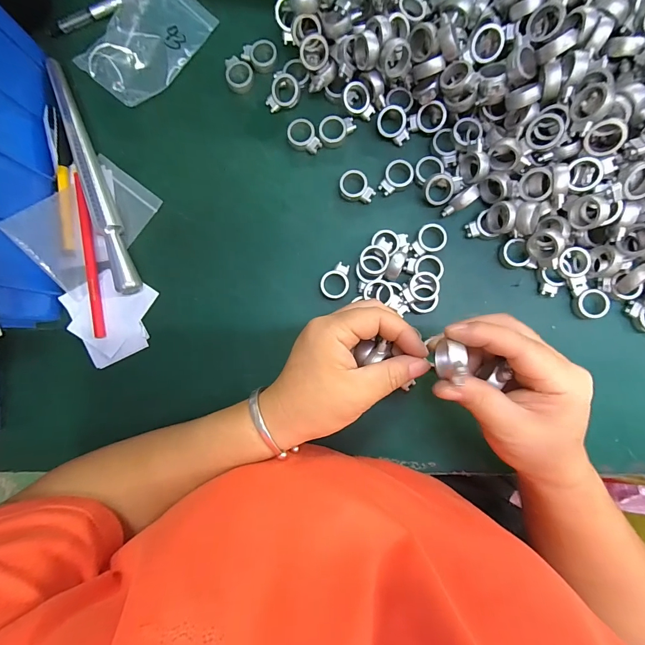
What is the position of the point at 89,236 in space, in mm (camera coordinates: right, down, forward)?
(-221, -82, 320)

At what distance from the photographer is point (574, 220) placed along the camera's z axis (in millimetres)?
279

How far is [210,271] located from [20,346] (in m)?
0.194

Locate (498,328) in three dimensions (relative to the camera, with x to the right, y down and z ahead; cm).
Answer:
(10.2, 0.3, 19.7)

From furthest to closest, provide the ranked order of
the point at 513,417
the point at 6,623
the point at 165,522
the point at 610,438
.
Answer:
the point at 610,438 → the point at 513,417 → the point at 165,522 → the point at 6,623

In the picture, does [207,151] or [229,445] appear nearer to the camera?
[229,445]

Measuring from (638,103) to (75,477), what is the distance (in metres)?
0.473

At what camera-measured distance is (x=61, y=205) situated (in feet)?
1.042

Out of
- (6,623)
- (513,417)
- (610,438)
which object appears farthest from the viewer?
(610,438)

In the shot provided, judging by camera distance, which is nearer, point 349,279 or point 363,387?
point 363,387

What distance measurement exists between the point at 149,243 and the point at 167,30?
0.200 m

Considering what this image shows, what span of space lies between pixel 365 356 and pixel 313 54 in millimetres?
285

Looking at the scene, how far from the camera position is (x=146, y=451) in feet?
0.744

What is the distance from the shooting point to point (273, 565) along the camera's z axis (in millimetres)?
152

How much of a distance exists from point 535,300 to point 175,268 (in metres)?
0.336

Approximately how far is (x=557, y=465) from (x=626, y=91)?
10.65 inches

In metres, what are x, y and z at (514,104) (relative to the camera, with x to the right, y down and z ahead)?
(0.160, -0.182, 0.282)

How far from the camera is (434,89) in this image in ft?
0.957

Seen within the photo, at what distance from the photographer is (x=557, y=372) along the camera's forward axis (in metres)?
0.193

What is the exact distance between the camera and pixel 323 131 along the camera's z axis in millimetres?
313

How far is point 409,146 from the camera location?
31.5 cm

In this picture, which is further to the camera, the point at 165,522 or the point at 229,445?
the point at 229,445

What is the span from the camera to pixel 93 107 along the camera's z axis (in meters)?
0.329
